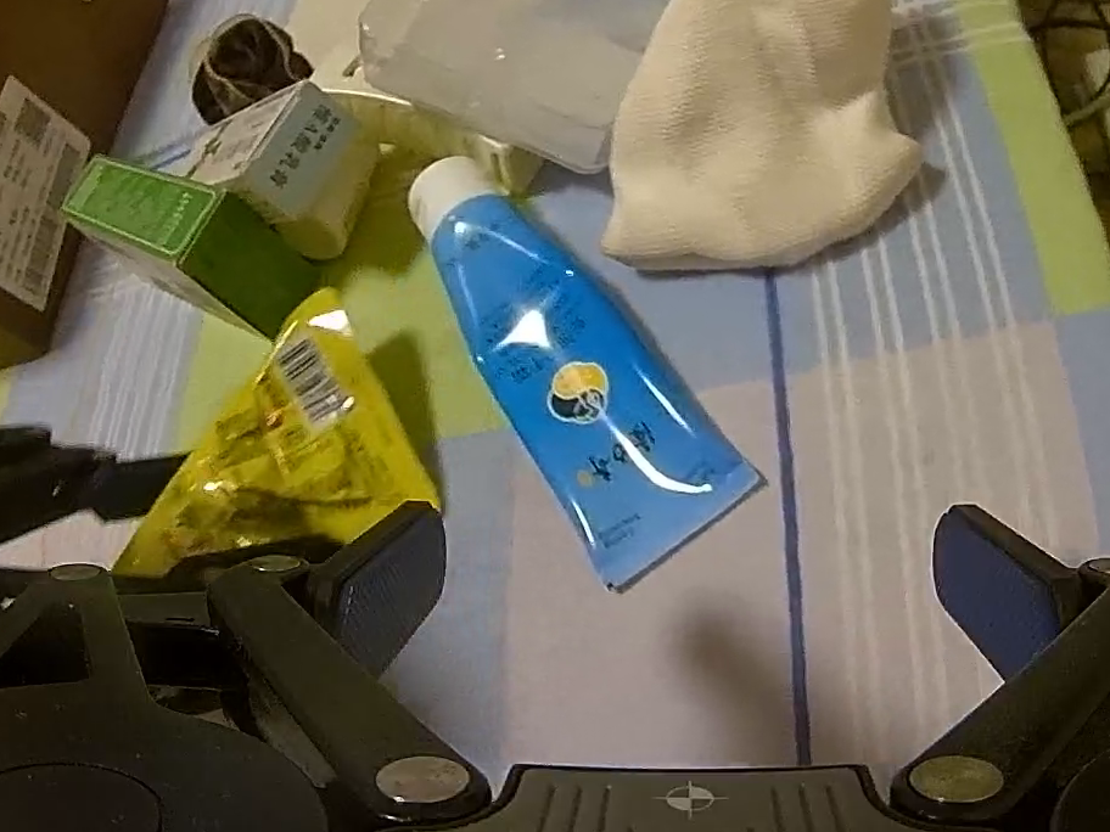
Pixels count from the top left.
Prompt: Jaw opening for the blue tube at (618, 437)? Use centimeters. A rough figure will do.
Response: approx. 4 cm

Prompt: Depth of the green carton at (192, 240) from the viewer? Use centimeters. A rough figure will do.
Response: approx. 26 cm

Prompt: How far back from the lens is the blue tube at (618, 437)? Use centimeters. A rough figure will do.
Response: approx. 24 cm

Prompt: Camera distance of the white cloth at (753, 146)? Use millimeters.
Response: approx. 240 mm

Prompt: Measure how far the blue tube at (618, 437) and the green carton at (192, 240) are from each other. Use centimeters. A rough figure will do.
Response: approx. 15 cm

